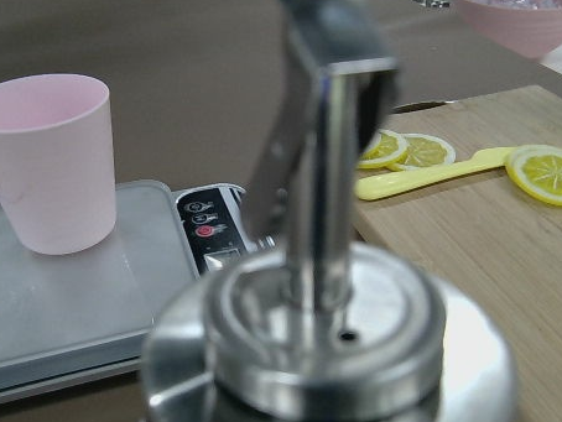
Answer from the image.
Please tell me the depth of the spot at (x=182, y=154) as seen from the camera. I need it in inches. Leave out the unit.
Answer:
19.3
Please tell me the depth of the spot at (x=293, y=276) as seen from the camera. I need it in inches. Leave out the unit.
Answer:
4.7
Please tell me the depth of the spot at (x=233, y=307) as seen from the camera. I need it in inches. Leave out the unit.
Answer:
4.8
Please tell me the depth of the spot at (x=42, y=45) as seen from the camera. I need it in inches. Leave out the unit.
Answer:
28.3
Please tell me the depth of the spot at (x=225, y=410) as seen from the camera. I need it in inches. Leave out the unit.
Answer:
4.5
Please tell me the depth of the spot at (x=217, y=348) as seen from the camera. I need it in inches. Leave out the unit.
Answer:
4.6
